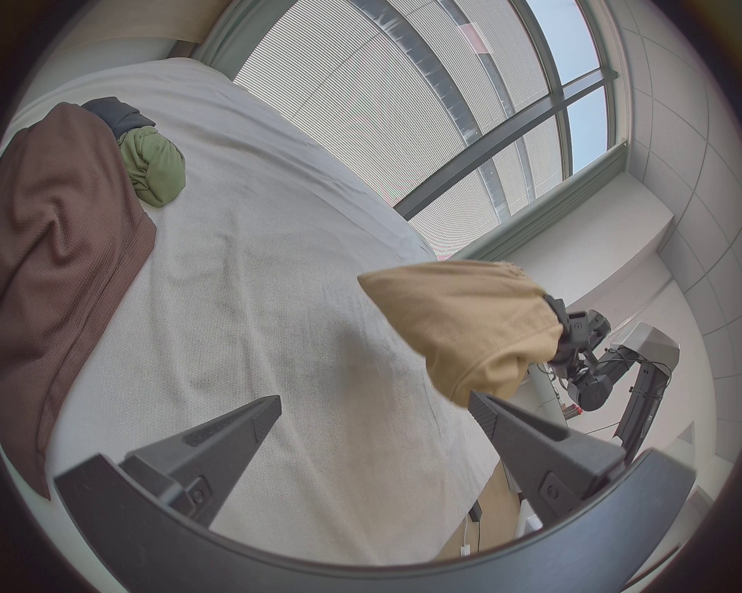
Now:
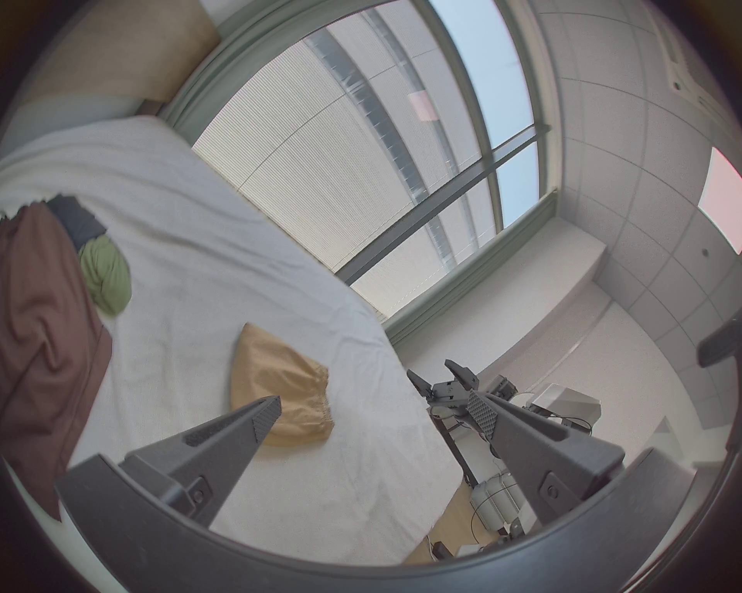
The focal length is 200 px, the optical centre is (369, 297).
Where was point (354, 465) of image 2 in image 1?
[434, 397]
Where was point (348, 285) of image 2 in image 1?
[406, 220]
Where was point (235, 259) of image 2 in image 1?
[300, 170]
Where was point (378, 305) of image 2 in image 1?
[432, 248]
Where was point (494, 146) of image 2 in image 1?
[562, 82]
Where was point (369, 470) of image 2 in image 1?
[447, 404]
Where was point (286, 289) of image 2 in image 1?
[354, 208]
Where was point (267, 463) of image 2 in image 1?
[354, 388]
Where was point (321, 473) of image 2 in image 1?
[407, 404]
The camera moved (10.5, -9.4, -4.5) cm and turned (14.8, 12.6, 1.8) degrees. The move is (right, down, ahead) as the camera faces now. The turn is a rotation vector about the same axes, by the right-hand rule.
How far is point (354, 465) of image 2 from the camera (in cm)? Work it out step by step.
In image 1: (434, 397)
Lens distortion: too large to triangulate
Depth ≈ 40.0 cm
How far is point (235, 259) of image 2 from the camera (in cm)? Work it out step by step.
In image 1: (300, 170)
Lens distortion: too large to triangulate
Depth ≈ 53.5 cm
